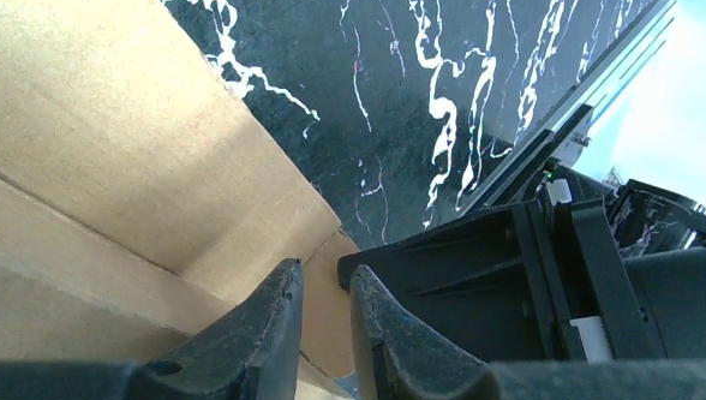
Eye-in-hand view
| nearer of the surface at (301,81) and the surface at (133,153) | surface at (133,153) |
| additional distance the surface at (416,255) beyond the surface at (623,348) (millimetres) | 65 |
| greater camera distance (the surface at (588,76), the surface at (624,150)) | surface at (624,150) |
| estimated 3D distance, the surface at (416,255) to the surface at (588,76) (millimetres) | 340 |
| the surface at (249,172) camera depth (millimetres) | 178 |
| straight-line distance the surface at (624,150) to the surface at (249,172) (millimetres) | 693 |
